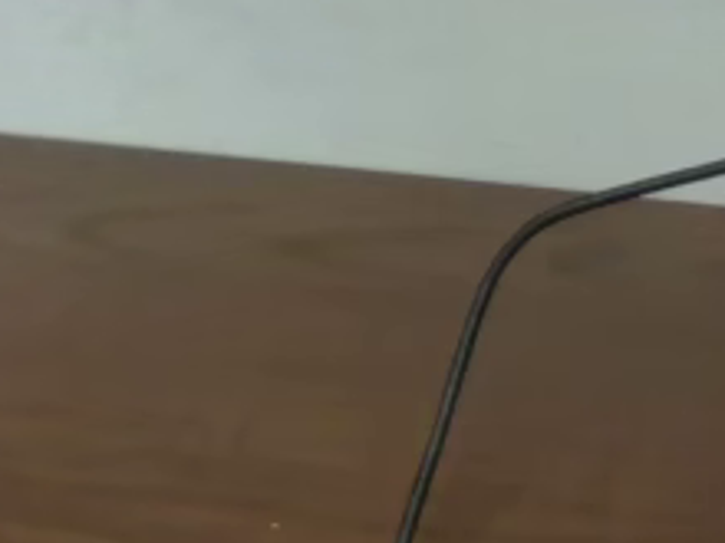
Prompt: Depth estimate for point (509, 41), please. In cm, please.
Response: It's about 58 cm away.

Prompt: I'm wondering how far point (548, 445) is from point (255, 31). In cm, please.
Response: roughly 31 cm

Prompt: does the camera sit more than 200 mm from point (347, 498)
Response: yes

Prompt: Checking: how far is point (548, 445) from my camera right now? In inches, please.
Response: I'd say 16 in.

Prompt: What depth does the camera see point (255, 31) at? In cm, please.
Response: Maybe 61 cm.

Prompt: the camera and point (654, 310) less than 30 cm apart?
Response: no

